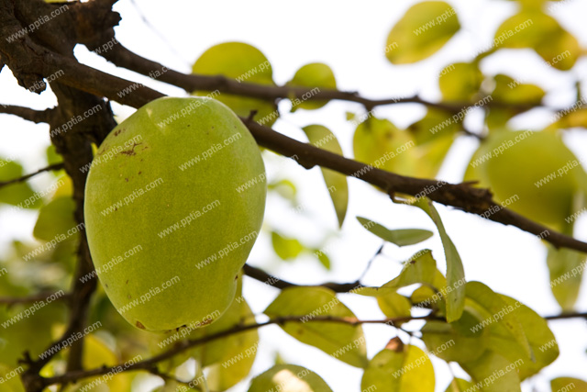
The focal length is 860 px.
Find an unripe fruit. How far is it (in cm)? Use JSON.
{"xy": [174, 211], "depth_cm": 38.3}
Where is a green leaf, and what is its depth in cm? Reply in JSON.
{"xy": [450, 264], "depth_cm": 40.2}
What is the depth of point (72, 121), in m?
0.46
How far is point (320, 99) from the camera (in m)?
0.59
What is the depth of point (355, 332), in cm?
49.0
